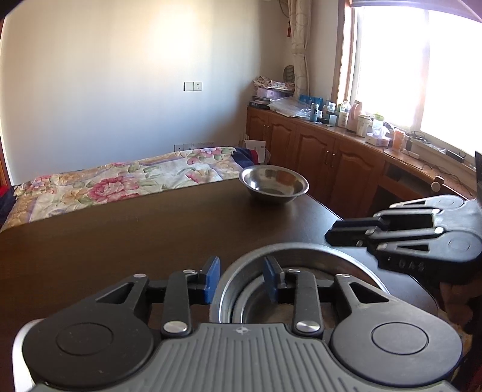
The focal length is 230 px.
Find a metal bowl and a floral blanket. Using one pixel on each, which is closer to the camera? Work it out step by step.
Metal bowl: at (275, 184), depth ≈ 45.6 cm
Floral blanket: at (56, 187), depth ≈ 87.5 cm
Depths: 45.6 < 87.5
Closer: metal bowl
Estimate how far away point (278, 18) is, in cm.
168.0
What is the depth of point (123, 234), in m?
0.300
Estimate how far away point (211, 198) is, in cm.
40.8
